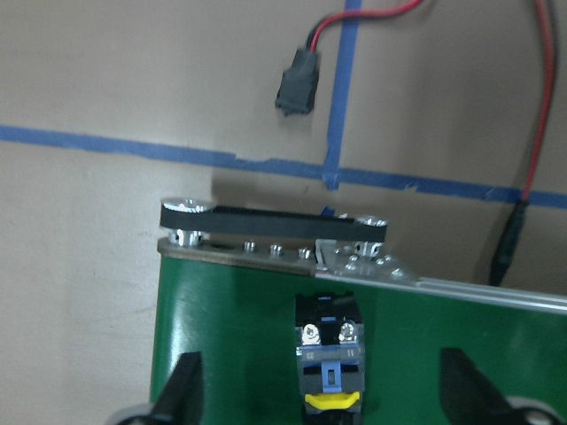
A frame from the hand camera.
How much more distant from the viewpoint is the spot at pixel (257, 26) than the spot at pixel (267, 379)?
(A) 80 mm (B) 41 mm
(B)

From the camera's point of view, is the spot at pixel (101, 391) or the spot at pixel (374, 67) farther away?
(A) the spot at pixel (374, 67) (B) the spot at pixel (101, 391)
(B)

Work out how far the spot at pixel (528, 210) is from the camera's viewpoint.
(A) 272 mm (B) 429 mm (C) 109 mm (D) 172 mm
(A)

Which sits further from the lens, the spot at pixel (273, 200) or the spot at pixel (170, 247)?
(A) the spot at pixel (273, 200) (B) the spot at pixel (170, 247)
(A)

Quick check: how far is the spot at pixel (170, 247) from the spot at pixel (267, 379)?
(A) 34 mm (B) 84 mm (C) 132 mm (D) 54 mm
(B)

What is the direct line distance between the spot at pixel (273, 200) and the spot at pixel (374, 67)?
(A) 221 mm (B) 105 mm (C) 153 mm
(B)

